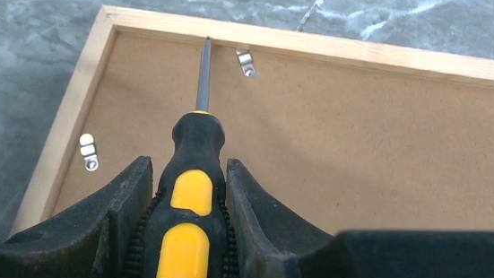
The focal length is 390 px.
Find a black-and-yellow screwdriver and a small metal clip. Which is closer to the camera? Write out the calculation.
Black-and-yellow screwdriver: pixel (178, 276), depth ≈ 8.9 cm
Small metal clip: pixel (89, 154), depth ≈ 23.6 cm
Depths: 8.9 < 23.6
Closer to the camera: black-and-yellow screwdriver
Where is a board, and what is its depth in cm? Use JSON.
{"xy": [390, 136], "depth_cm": 22.4}
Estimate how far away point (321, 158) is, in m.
0.223
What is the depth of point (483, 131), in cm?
22.1
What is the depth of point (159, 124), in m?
0.240
